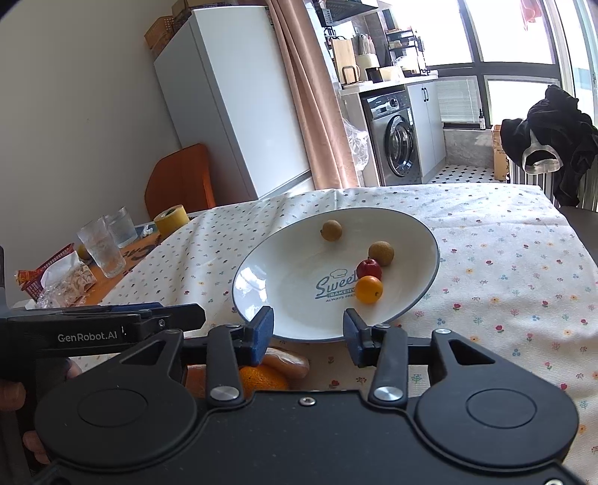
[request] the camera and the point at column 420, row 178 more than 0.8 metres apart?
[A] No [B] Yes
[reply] B
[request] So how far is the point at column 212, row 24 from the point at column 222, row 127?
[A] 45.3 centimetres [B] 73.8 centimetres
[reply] A
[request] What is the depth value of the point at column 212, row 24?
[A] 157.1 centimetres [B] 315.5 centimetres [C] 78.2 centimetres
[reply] C
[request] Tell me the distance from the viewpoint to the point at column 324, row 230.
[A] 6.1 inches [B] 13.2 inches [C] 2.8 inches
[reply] B
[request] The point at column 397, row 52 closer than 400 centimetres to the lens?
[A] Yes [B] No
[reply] A
